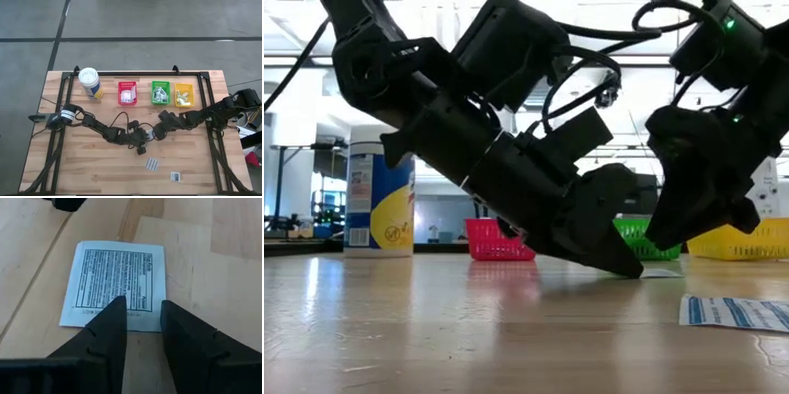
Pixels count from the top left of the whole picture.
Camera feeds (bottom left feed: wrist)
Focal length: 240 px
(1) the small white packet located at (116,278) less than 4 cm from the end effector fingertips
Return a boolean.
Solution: true
